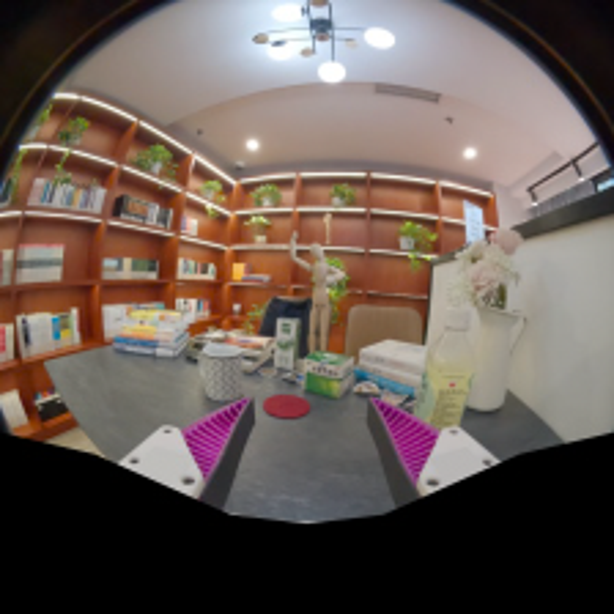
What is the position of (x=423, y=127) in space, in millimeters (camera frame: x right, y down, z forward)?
(1008, -1563, 1451)

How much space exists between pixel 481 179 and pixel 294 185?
7.368 feet

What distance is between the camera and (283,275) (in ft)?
9.128

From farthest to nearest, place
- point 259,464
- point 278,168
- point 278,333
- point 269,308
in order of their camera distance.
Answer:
1. point 278,168
2. point 269,308
3. point 278,333
4. point 259,464

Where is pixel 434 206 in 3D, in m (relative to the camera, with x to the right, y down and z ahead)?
(1.384, -1.086, 2.206)

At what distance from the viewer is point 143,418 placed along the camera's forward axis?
0.286 m

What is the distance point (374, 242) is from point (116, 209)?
2495 mm

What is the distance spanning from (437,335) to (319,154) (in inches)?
86.75

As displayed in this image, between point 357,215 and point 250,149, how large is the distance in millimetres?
1403

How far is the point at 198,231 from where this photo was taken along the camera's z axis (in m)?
2.437

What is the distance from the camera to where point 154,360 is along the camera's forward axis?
0.542 m

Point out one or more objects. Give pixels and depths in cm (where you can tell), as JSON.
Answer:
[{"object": "pale lidded container", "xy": [223, 368], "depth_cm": 39.8}, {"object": "tall clear vessel", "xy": [450, 363]}, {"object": "grey table", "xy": [275, 439], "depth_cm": 30.9}, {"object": "red coaster", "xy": [286, 407], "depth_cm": 40.9}]

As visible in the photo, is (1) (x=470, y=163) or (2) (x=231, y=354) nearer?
(2) (x=231, y=354)

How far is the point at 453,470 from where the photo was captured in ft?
0.183

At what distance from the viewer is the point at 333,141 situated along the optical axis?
6.419 ft

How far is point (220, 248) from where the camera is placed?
2.660 meters

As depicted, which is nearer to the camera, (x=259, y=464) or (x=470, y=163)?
(x=259, y=464)

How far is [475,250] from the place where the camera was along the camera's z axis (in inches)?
16.46
